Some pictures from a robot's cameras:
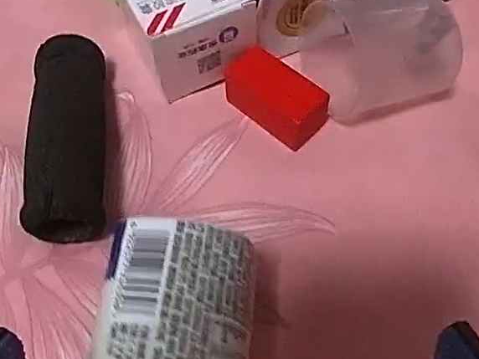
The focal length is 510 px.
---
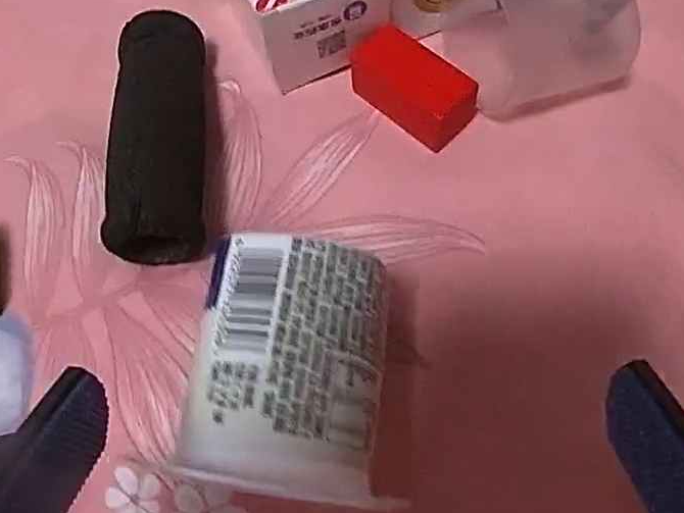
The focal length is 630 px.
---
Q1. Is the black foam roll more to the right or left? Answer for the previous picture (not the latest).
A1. left

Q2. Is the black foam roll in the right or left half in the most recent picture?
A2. left

